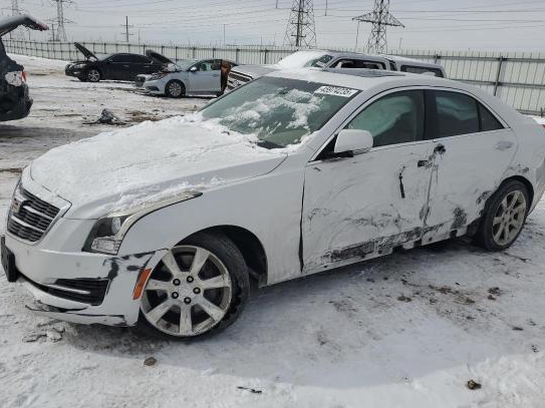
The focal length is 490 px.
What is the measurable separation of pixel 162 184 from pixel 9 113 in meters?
7.12

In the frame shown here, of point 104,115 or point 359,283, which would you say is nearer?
point 359,283

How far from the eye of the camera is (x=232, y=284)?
3010 millimetres

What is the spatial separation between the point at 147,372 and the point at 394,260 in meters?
2.60

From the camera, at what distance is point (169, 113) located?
13299 millimetres

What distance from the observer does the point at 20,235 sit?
9.62ft

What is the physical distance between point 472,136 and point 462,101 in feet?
1.05

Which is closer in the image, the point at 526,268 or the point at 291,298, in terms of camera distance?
the point at 291,298

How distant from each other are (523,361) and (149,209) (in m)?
2.46

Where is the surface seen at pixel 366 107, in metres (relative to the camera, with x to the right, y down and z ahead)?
(0.69, -0.71, 3.66)

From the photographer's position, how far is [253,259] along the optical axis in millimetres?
3261

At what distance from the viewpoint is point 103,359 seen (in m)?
2.80

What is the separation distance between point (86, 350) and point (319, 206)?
1.73m

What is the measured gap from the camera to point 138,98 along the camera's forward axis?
16.7 metres

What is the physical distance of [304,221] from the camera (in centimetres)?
330

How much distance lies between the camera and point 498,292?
4015 mm

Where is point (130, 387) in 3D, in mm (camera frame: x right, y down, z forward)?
(-756, 981, 2587)

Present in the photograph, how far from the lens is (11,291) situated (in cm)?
344

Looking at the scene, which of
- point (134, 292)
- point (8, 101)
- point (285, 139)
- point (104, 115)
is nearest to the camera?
point (134, 292)

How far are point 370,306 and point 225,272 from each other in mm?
1240

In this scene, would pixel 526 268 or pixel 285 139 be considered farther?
pixel 526 268

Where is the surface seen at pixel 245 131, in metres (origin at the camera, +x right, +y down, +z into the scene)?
(-0.21, -0.55, 3.79)

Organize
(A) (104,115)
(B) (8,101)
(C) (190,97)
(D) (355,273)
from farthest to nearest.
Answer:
(C) (190,97) → (A) (104,115) → (B) (8,101) → (D) (355,273)
